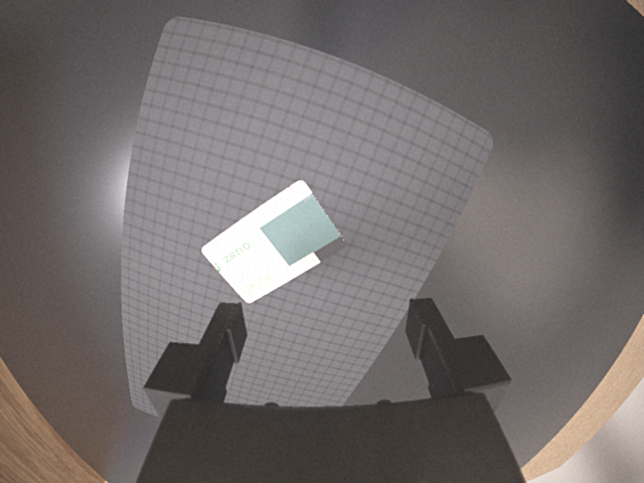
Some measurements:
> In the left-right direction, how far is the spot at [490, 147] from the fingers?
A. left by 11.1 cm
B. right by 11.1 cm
B. right by 11.1 cm
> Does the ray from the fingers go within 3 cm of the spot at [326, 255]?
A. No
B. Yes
B. Yes
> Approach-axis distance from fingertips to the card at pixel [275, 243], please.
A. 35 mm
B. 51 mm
B. 51 mm
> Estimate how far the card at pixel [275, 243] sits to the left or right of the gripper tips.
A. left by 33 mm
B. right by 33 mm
A. left by 33 mm
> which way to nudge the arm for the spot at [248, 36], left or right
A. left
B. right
A. left
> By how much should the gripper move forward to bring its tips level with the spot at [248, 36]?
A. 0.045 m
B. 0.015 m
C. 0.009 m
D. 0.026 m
A. 0.045 m
